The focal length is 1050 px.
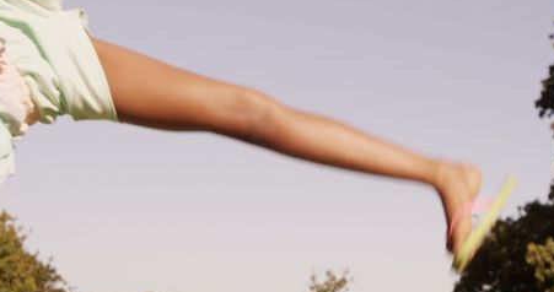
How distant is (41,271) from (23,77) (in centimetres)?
2872

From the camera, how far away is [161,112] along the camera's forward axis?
3.20m

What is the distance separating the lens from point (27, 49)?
10.6ft

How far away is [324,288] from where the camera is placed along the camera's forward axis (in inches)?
839

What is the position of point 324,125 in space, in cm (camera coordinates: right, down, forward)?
(15, -6, 319)

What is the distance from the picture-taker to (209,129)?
10.5 feet

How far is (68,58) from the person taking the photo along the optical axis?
10.6ft

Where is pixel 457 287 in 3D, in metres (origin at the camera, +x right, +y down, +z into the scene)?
(4.44, 3.49, 25.63)

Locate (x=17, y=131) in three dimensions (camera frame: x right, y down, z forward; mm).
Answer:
(-795, -43, 3305)

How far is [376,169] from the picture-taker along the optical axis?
3222 mm

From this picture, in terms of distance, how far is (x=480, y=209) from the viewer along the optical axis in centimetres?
351

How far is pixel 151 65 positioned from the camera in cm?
324

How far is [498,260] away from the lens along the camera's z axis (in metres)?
24.2
